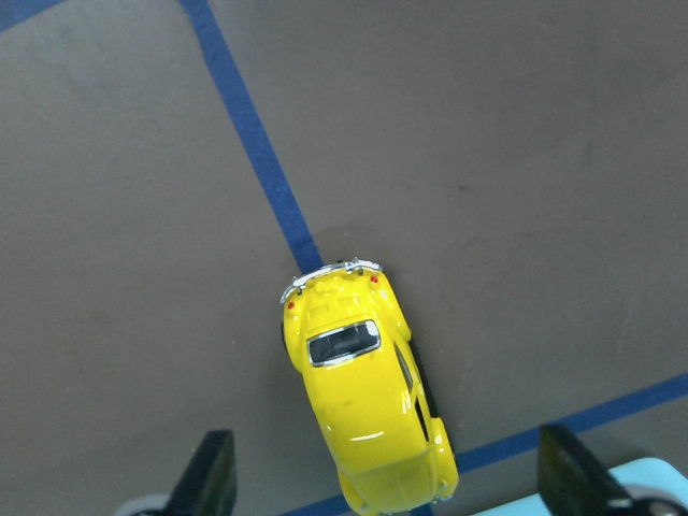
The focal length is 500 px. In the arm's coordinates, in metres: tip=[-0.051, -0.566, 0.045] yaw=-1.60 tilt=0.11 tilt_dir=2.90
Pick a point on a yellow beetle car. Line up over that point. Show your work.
Yellow beetle car: at (362, 393)
Where the gripper would land: (382, 419)
Offset right in the image ≈ -0.007 m
Offset up in the image ≈ 0.009 m
Image right, in the arm's axes = (cos(yaw), sin(yaw)) = (cos(-1.60), sin(-1.60)) = (-0.029, -1.000)
Image up, in the arm's axes = (-sin(yaw), cos(yaw)) = (1.000, -0.029)
Move = offset right × image right + offset up × image up = -0.007 × (-0.029, -1.000) + 0.009 × (1.000, -0.029) = (0.009, 0.007) m
New position = tip + move = (-0.051, -0.566) + (0.009, 0.007) = (-0.042, -0.559) m
Distance to move = √(0.009² + 0.007²) = 0.011 m
Lined up already (within 0.02 m)? 0.011 < 0.02, so yes
